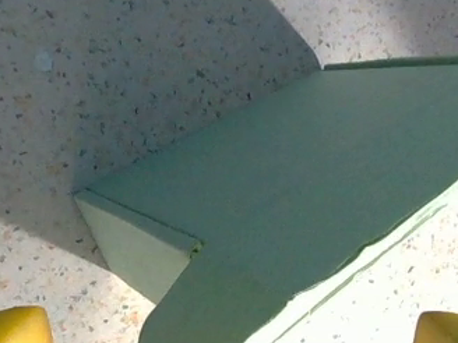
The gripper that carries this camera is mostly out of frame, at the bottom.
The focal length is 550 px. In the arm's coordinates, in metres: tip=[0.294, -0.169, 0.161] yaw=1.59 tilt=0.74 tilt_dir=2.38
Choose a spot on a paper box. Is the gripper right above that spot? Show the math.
Paper box: pixel (240, 225)
Spot straight below the gripper: (35, 231)
Gap right in the image ≈ 0.034 m
Gap up in the image ≈ 0.011 m
Image right, in the arm's axes = (cos(yaw), sin(yaw)) = (cos(1.59), sin(1.59)) = (-0.019, 1.000)
Image up, in the arm's axes = (-sin(yaw), cos(yaw)) = (-1.000, -0.019)
Move = gap right × image right + gap up × image up = 0.034 × (-0.019, 1.000) + 0.011 × (-1.000, -0.019) = (-0.012, 0.034) m
Target = tip + move = (0.294, -0.169) + (-0.012, 0.034) = (0.282, -0.135) m
Length of the move = √((-0.012)² + 0.034²) = 0.036 m
Lined up (within 0.02 m)? 0.036 ≥ 0.02, so no
